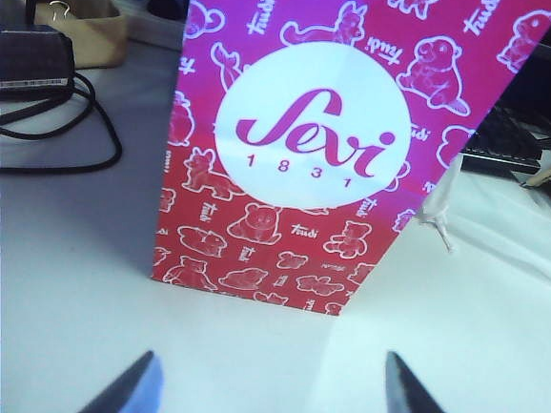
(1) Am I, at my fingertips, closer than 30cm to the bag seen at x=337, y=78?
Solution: yes
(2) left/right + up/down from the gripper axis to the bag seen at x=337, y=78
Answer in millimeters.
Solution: You'd move 18mm right and 35mm up.
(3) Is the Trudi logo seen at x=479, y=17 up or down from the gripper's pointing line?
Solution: You'd move up.
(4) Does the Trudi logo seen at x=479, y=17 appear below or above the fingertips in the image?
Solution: The Trudi logo seen at x=479, y=17 appears above the fingertips in the image.
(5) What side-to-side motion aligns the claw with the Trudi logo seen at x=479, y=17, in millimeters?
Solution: Something like 64mm right.
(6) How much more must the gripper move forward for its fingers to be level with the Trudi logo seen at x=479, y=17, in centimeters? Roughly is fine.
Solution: Still 9cm.
